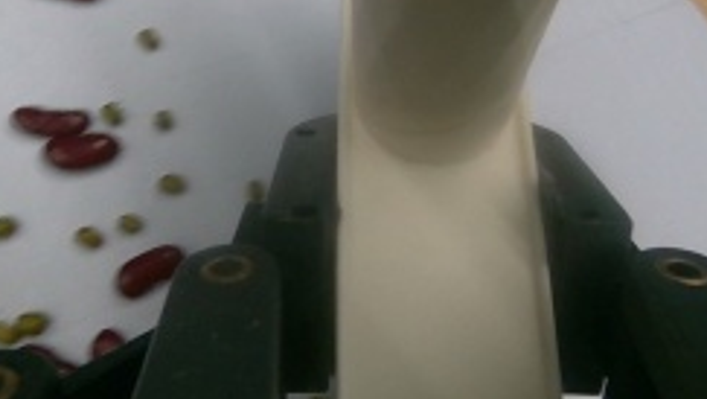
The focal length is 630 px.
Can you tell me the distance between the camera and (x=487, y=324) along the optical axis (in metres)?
0.081

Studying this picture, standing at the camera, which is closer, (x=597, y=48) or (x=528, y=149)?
(x=528, y=149)

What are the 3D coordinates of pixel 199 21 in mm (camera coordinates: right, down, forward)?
(-42, -48, 169)

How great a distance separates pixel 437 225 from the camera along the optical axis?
0.287ft

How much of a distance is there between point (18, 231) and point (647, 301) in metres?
0.122

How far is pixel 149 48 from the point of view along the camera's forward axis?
161 millimetres

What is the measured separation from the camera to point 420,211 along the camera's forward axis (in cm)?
8.9

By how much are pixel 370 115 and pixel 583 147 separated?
133mm

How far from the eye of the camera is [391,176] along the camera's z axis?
0.091m

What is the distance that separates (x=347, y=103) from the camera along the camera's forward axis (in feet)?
0.318

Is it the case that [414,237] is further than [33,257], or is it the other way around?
[33,257]

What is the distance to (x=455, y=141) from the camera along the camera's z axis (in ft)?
0.298

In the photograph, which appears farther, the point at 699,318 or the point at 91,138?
the point at 91,138

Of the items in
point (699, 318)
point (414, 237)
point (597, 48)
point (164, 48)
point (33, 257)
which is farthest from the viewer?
point (597, 48)

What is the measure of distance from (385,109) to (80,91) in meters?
0.093

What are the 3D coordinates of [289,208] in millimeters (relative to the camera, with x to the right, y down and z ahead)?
(-8, 1, 84)

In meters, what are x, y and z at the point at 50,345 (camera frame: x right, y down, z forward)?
(-0.060, 0.029, 0.130)

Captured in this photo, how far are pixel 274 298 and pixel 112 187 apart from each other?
9.0 centimetres

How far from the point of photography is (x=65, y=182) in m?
0.142

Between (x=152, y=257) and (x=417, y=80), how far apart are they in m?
0.085

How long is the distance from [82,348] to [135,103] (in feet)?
0.191

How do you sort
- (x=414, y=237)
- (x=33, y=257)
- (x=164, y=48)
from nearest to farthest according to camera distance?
(x=414, y=237) → (x=33, y=257) → (x=164, y=48)

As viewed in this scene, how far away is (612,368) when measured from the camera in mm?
77
